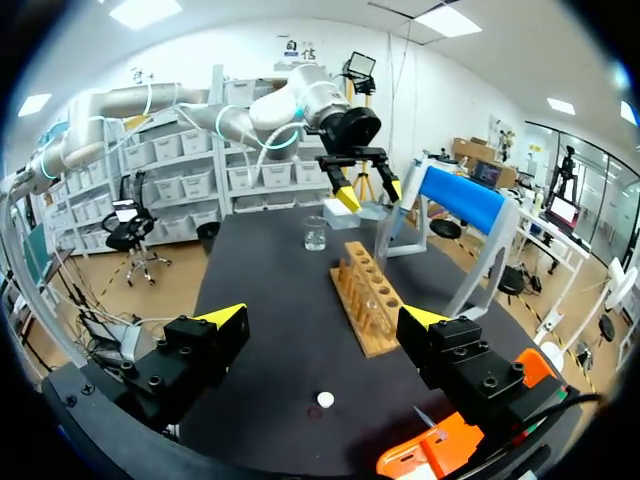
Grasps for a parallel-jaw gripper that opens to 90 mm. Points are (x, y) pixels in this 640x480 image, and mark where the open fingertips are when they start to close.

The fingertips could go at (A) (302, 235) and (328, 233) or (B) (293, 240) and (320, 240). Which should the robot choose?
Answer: A

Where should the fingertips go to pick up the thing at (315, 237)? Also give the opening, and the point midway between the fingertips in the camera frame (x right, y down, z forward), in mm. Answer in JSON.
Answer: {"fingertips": [[301, 234], [328, 234]], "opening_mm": 73, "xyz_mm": [-26, 4, 579]}

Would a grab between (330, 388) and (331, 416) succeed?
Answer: Yes

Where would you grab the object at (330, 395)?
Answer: [[311, 402], [340, 403]]

